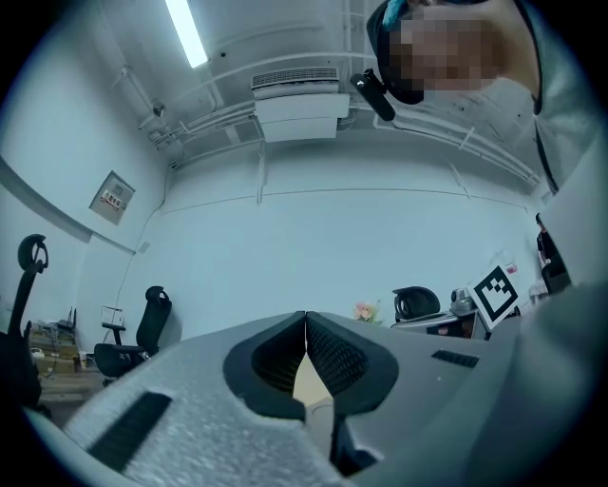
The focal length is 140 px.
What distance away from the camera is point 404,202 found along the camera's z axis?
4.124 feet

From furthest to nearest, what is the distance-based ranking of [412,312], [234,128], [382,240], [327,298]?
[234,128]
[382,240]
[327,298]
[412,312]

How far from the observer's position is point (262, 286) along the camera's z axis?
1.086 m

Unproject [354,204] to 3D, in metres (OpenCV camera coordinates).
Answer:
(0.485, -0.335, 1.296)

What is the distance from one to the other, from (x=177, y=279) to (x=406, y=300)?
6.371ft

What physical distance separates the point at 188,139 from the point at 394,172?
9.496 feet

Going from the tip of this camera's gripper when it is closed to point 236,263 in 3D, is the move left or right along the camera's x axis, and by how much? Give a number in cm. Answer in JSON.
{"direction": "left", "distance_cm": 60.2}

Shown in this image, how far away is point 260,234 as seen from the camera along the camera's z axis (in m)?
1.276

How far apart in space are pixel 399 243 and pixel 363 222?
0.368 meters

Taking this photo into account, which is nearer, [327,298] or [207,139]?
[327,298]

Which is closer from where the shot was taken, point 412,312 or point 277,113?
point 412,312

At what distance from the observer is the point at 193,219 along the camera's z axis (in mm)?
1474

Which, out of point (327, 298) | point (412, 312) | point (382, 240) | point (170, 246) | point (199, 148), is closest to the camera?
point (412, 312)

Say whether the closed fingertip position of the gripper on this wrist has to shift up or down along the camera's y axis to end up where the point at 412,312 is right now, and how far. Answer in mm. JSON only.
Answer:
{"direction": "down", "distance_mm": 313}

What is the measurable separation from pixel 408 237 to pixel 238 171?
2073 millimetres

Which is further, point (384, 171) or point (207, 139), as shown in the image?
point (207, 139)

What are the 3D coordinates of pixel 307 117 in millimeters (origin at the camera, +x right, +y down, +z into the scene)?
(41, -1347, 1291)

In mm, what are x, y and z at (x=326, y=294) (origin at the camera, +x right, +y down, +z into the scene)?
(167, 399, 1011)

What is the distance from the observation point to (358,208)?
50.22 inches

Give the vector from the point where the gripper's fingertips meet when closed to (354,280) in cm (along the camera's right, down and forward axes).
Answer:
(37.9, 24.8, 91.8)

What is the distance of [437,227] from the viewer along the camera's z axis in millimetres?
1106

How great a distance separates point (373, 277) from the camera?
1017 mm

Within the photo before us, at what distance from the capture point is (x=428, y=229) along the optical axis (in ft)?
3.647

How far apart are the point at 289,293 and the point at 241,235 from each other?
70.2cm

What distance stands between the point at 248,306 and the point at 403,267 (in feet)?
4.185

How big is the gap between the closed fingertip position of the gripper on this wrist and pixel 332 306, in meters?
0.979

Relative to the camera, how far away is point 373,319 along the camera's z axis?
0.527 meters
